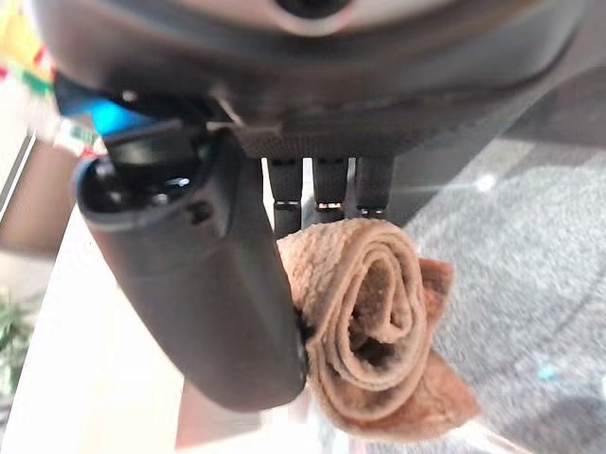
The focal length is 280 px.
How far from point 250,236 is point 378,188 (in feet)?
0.224

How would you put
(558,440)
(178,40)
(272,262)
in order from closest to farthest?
1. (178,40)
2. (272,262)
3. (558,440)

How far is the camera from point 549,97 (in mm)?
168

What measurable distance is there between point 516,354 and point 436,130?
0.124m

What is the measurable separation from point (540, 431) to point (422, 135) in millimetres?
137

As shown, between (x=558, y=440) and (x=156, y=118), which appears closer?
(x=156, y=118)

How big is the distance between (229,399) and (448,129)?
9.5 centimetres

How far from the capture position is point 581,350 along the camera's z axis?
12.3cm

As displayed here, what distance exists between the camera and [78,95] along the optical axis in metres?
0.052

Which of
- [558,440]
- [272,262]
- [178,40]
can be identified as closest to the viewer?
[178,40]

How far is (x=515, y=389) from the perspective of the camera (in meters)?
0.131

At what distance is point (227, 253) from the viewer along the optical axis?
65 millimetres

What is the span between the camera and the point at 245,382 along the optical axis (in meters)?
0.084

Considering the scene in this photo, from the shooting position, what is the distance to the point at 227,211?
2.48 inches

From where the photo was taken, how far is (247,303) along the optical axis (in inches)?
2.86

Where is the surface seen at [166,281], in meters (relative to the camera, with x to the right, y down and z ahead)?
(-0.031, 0.010, 0.063)

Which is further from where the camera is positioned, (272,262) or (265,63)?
(272,262)

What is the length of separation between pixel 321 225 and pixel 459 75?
0.060 metres

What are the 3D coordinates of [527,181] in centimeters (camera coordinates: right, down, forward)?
(12.2, -3.0, 15.8)

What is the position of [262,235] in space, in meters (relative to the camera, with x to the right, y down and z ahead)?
(-0.011, 0.000, 0.074)

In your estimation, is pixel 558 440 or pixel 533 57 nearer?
pixel 533 57

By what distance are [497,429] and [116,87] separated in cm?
18.0

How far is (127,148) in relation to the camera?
0.058 metres
